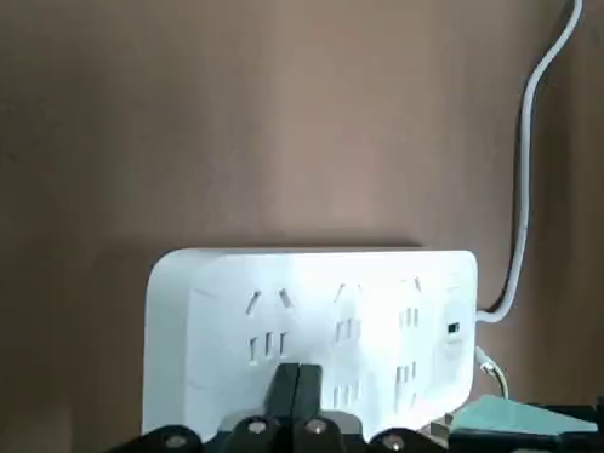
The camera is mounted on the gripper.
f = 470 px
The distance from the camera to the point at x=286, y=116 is 19.7 centimetres.
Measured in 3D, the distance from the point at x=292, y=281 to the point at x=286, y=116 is 7.4 centimetres.
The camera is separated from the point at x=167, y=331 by 14.2 centimetres.
